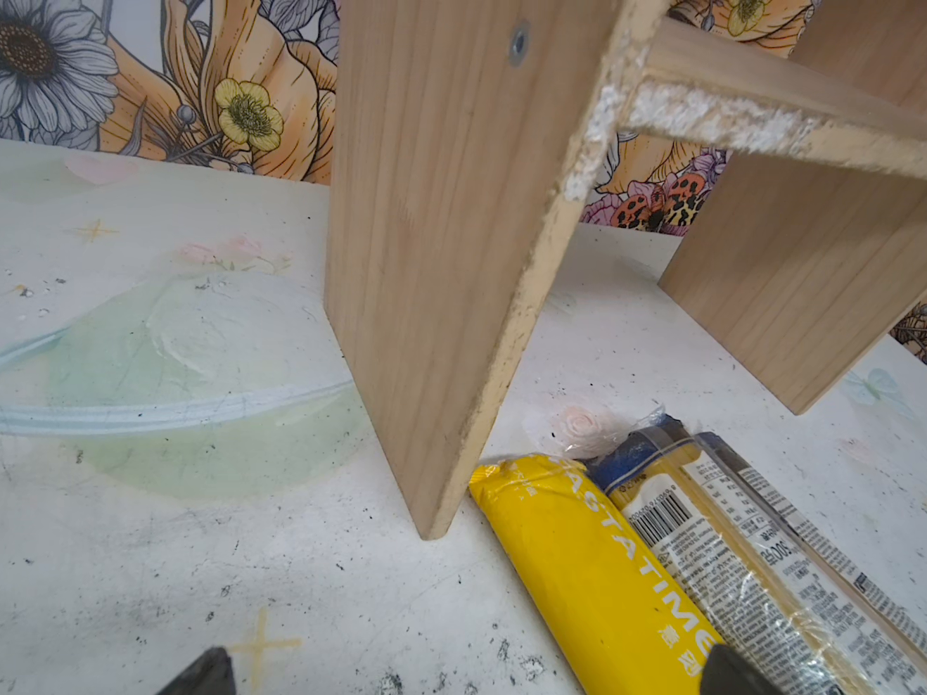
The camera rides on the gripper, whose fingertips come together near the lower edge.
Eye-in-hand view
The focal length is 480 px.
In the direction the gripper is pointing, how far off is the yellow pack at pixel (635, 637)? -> 91 mm ahead.
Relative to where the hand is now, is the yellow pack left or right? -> The answer is right.
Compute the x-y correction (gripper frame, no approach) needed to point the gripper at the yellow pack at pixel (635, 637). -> It's 80 mm right and 103 mm down in the gripper's frame.
